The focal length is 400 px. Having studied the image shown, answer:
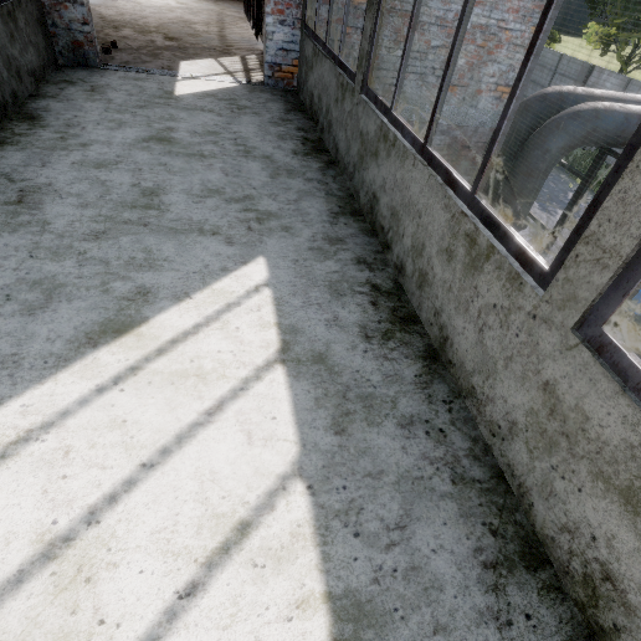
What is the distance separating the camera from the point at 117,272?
273 cm

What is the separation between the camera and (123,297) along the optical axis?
255 cm

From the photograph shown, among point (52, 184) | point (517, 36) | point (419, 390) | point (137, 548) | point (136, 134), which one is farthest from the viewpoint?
point (517, 36)

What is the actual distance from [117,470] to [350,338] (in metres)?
1.46

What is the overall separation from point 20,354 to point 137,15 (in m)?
10.6

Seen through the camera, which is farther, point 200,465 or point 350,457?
point 350,457

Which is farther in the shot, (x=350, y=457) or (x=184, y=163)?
(x=184, y=163)

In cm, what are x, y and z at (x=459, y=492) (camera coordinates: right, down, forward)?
(66, 82, 182)

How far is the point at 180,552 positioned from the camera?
1494 millimetres

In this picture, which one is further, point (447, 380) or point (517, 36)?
point (517, 36)

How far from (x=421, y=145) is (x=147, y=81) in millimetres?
5086

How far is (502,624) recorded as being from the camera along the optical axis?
1.43 meters

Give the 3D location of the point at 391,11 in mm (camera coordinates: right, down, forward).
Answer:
(1093, -4653, 6404)

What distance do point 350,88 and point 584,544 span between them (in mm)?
4165

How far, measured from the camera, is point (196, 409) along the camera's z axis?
78.5 inches

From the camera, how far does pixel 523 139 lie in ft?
22.1

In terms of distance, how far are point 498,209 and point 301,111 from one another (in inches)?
140

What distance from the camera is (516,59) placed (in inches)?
283

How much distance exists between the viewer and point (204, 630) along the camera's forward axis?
1317 millimetres

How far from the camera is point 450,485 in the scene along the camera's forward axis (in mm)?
1845

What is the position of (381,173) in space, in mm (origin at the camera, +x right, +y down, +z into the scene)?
(512, -1201, 3383)

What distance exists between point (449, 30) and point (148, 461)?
25.4 ft

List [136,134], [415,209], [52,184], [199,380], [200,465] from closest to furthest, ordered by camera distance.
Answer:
[200,465] < [199,380] < [415,209] < [52,184] < [136,134]
